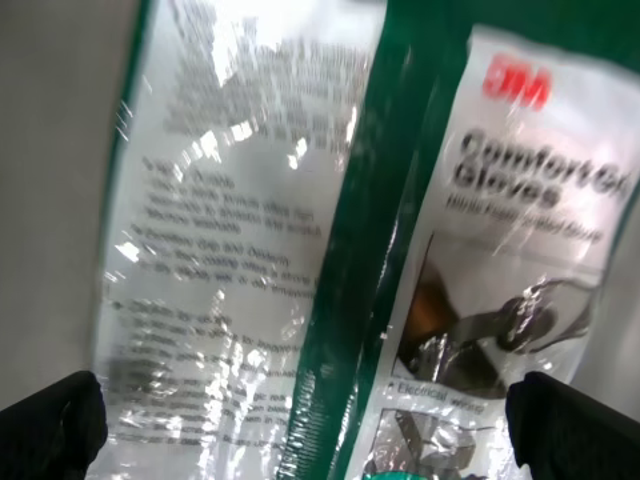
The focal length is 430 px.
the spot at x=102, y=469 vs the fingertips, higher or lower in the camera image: lower
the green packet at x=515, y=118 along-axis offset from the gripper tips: 0.046 meters
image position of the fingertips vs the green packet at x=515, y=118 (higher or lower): lower
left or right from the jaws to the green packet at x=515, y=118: right
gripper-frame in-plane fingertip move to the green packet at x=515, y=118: 0.054 meters right, then 0.051 meters up
